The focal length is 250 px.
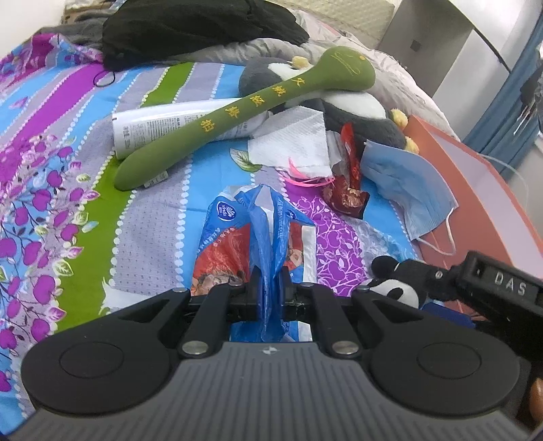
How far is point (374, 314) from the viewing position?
7.5 centimetres

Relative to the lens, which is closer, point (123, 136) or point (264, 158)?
point (123, 136)

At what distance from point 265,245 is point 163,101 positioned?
33.2 cm

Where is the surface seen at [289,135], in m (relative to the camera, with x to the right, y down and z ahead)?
(0.027, -0.113, 0.356)

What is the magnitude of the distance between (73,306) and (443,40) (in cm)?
245.1

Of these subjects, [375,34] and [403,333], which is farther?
[375,34]

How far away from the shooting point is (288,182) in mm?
327

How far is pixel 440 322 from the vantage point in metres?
0.062

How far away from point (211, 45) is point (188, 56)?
59 mm

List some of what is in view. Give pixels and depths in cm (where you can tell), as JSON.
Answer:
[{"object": "white tube", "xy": [163, 125], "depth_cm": 26.8}, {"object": "blue bag", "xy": [251, 233]}, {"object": "bedsheet", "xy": [68, 189], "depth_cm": 21.0}]

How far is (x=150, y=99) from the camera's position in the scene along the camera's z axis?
13.60 inches

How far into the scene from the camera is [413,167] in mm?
329

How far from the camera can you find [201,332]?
0.066 m

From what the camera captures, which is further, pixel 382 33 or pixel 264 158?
pixel 382 33

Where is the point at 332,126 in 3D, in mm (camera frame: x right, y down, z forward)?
(93, -131, 363)

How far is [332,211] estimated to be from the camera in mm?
312

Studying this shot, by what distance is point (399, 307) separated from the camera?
0.079m

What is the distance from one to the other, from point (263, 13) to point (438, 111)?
94.2 cm
